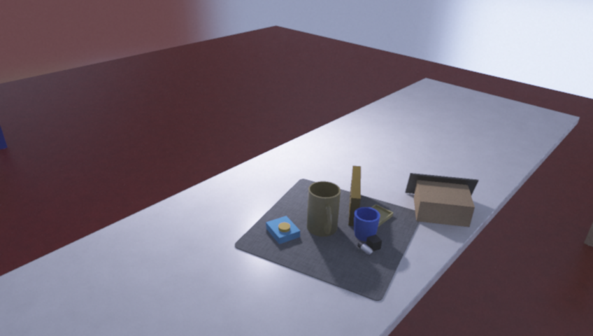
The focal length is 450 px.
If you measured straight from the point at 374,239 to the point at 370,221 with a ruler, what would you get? 4.2 cm
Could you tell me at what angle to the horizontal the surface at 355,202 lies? 90°
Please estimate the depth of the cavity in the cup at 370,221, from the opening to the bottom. 5.3 cm
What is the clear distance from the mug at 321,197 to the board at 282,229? 2.8 cm
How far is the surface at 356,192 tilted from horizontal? 0°
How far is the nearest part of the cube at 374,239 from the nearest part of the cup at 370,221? 0.7 cm
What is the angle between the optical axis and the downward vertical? 60°
